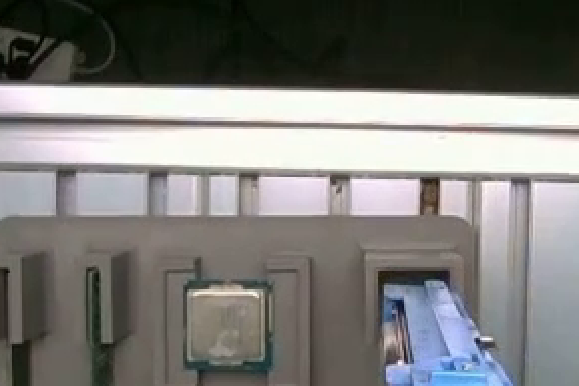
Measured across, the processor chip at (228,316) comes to 3.5 centimetres.
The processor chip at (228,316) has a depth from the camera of 33.1 centimetres.
